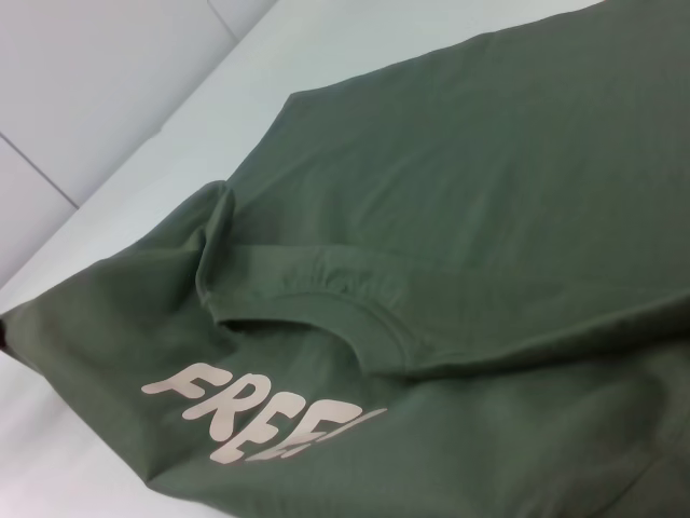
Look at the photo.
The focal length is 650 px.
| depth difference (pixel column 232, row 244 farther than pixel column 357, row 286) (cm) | 13.0 |
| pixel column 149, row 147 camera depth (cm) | 95.4 |
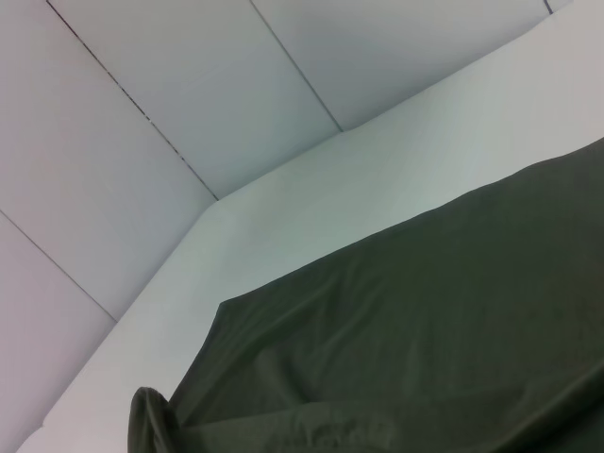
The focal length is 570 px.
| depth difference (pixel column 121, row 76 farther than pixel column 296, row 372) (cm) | 67.1 |
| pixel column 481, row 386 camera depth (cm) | 37.0 |
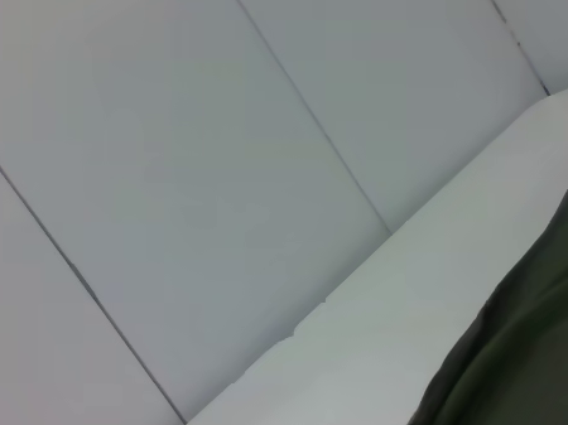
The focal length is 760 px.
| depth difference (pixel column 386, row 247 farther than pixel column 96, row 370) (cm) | 15.9 |
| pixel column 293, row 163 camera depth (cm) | 102.2 |
